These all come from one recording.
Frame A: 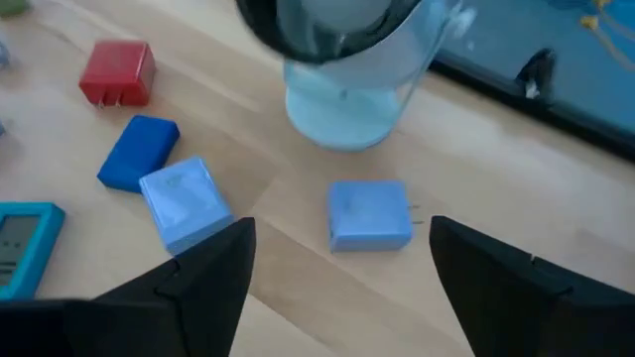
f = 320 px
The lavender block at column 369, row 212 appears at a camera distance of 22.2 centimetres.
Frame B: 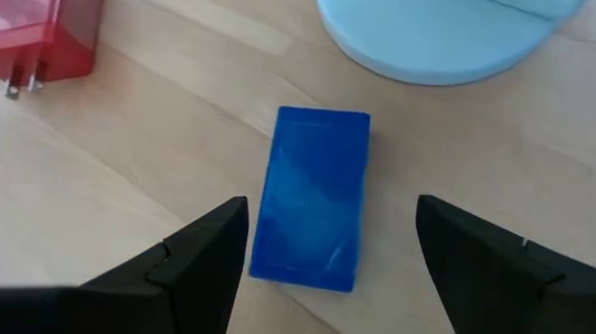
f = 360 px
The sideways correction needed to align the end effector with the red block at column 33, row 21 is 13.1 centimetres to the left.
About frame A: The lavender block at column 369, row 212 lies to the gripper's right.
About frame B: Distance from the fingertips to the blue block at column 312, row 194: 1.4 centimetres.
